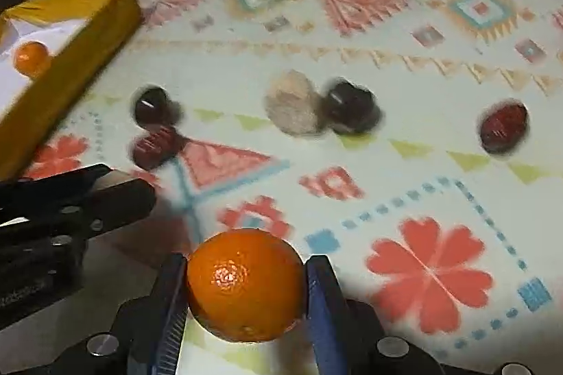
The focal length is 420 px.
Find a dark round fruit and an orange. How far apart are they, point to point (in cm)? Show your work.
Dark round fruit: at (154, 108), depth ≈ 25.6 cm
Orange: at (246, 278), depth ≈ 10.9 cm
Difference across the image ≈ 8.3 cm
Depth difference = 25.6 - 10.9 = 14.7 cm
Straight-line distance = sqrt(difference across the image^2 + depth difference^2) = sqrt(8.3^2 + 14.7^2) = 16.9 cm
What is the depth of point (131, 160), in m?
0.259
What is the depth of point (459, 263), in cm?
15.5
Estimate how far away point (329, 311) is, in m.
0.095
